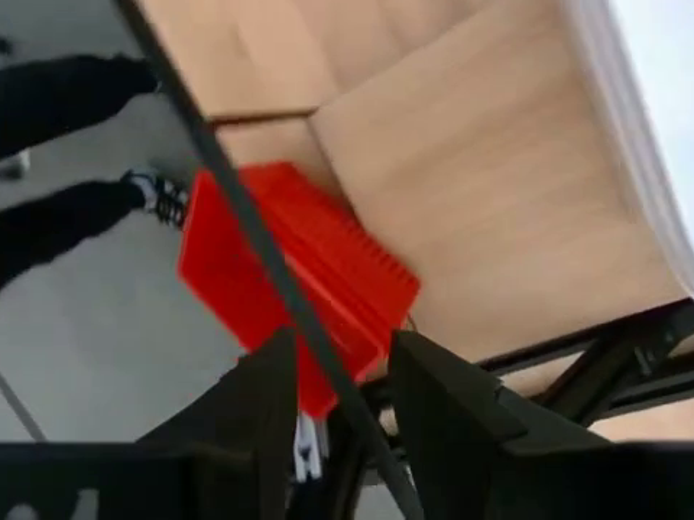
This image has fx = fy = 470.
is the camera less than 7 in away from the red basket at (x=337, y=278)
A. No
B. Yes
A
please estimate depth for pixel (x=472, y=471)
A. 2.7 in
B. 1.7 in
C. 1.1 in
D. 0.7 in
A
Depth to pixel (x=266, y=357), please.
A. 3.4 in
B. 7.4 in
A
